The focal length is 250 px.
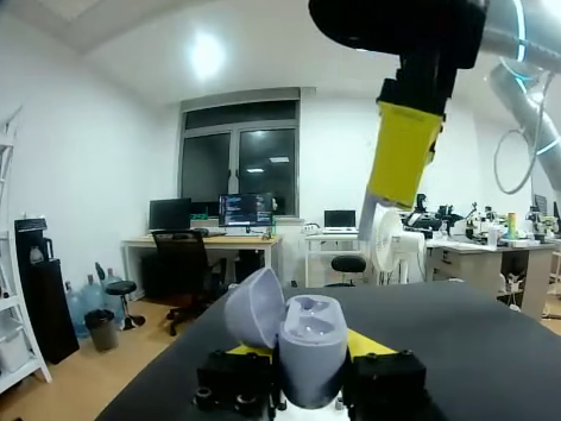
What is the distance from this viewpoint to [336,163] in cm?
278.1

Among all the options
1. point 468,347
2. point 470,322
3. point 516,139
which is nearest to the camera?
point 468,347

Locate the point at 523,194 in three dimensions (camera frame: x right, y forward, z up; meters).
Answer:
(3.114, 2.093, 0.327)

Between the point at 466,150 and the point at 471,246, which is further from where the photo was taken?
the point at 466,150

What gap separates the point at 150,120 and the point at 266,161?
164.5cm

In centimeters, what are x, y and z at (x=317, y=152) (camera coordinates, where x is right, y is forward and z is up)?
(42.1, 282.8, 67.3)

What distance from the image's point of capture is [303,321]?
9.4cm

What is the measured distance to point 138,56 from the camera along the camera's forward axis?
1819 mm

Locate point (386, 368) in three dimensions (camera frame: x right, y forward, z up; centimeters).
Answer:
(3.5, 6.7, -5.3)

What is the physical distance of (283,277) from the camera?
2647 mm

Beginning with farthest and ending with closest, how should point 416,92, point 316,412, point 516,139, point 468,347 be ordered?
point 516,139 → point 468,347 → point 316,412 → point 416,92

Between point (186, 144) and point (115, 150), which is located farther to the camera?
point (186, 144)

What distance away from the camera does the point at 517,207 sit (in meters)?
2.119

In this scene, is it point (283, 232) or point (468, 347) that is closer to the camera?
point (468, 347)

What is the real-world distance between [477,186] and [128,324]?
3990mm

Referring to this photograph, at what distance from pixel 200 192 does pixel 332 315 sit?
3319 mm

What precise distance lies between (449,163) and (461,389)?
2.897 m

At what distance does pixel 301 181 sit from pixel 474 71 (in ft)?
7.801

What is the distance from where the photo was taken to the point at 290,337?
0.084m

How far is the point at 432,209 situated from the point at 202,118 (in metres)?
3.138

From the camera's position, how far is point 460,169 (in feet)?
7.661

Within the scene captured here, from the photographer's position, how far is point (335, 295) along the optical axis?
0.583 meters

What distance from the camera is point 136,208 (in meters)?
2.588
